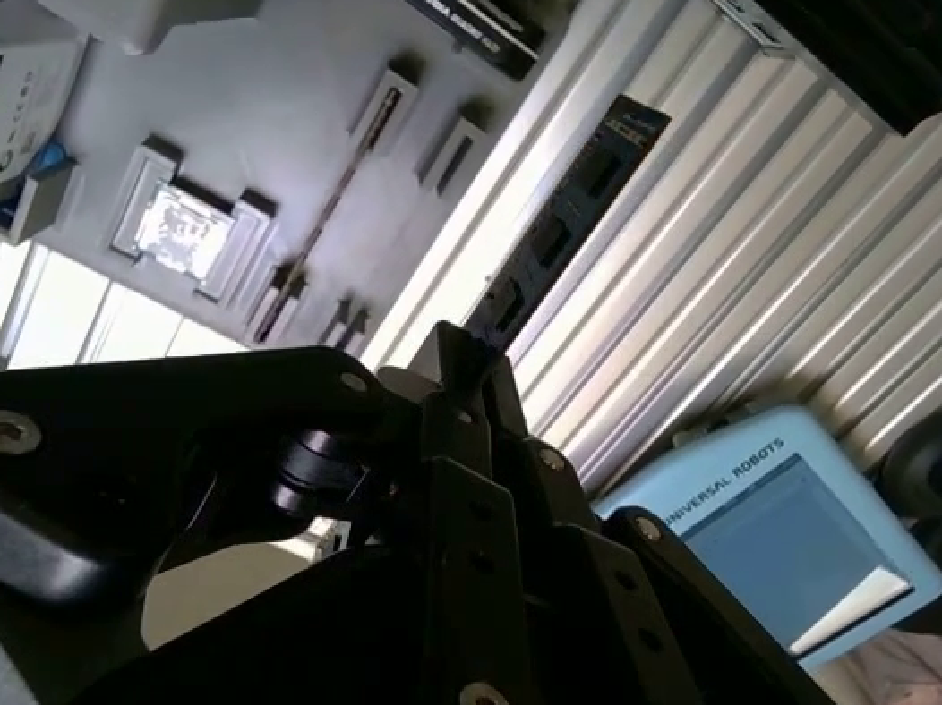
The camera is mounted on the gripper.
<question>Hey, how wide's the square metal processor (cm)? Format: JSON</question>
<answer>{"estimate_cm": 3.8}</answer>
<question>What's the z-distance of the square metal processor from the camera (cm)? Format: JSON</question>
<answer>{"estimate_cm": 32.7}</answer>
